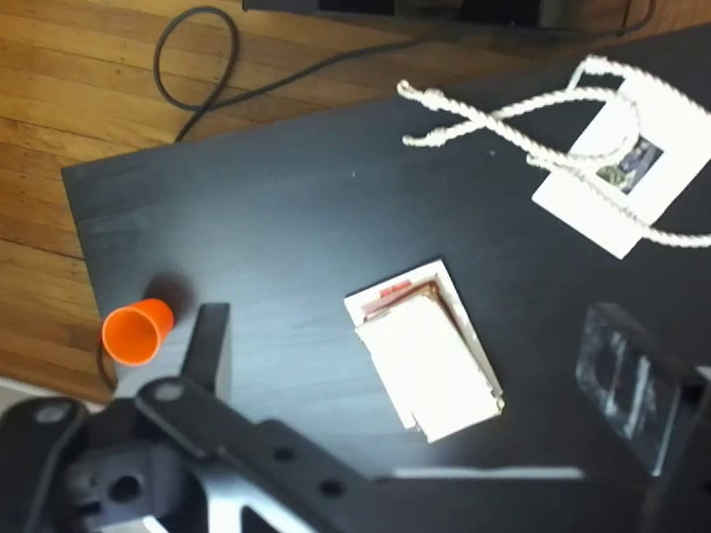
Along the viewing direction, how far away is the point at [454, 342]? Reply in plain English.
The distance between the lens and the point at [454, 342] is 811 mm.
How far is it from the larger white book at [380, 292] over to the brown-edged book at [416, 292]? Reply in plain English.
The distance from the larger white book at [380, 292] to the brown-edged book at [416, 292] is 46 mm.
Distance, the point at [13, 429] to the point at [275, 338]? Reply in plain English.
Measured in 3D, the distance from the point at [13, 429] to the point at [275, 338] is 781 mm.
